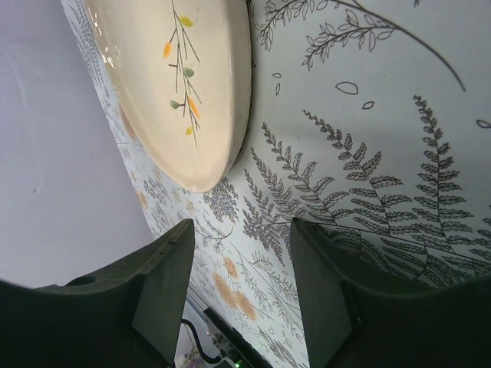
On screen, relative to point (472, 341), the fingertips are higher.
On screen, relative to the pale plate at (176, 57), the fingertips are lower.
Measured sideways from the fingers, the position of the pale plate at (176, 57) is 38 mm left.
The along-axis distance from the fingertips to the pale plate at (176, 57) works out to 85 mm.
